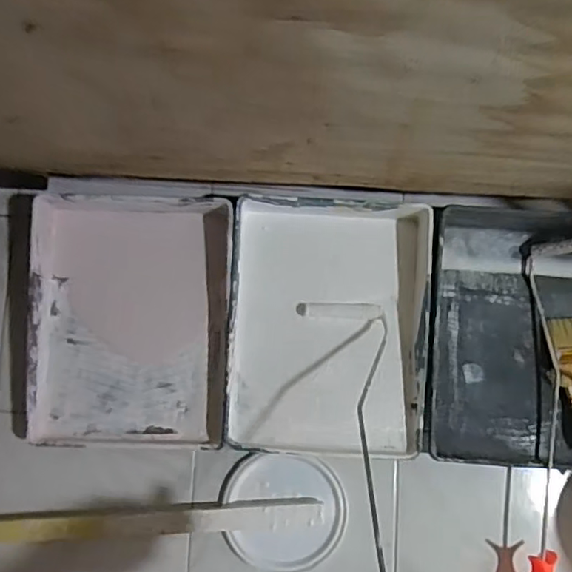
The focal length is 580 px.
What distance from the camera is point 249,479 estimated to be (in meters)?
0.83

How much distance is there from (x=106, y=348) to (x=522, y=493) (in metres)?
0.65

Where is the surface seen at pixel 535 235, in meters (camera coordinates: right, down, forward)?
(0.383, -0.076, 0.907)

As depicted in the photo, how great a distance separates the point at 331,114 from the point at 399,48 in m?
0.13

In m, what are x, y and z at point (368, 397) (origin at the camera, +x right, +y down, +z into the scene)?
(0.120, 0.162, 0.829)

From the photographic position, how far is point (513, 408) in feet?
2.72

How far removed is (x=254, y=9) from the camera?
489 mm

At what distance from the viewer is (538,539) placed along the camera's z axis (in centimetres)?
80.3

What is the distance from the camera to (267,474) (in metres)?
0.83

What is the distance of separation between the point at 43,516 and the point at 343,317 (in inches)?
20.39

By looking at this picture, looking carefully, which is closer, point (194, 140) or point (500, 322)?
point (194, 140)

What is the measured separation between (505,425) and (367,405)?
19.7cm

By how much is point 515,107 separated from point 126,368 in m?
0.61

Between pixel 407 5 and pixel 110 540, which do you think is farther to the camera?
pixel 110 540

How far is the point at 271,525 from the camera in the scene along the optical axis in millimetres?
790

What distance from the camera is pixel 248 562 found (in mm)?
810

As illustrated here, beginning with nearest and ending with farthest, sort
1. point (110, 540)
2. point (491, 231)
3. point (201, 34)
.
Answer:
point (201, 34) → point (110, 540) → point (491, 231)

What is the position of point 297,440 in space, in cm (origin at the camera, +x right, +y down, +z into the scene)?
(1.6, 22.0, 81.3)

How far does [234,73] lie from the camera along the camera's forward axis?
0.56 m

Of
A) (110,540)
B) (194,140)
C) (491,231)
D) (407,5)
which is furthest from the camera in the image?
(491,231)

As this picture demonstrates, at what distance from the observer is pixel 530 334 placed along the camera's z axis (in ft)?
2.83

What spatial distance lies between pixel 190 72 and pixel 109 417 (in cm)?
49.6

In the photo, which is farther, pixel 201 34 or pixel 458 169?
pixel 458 169
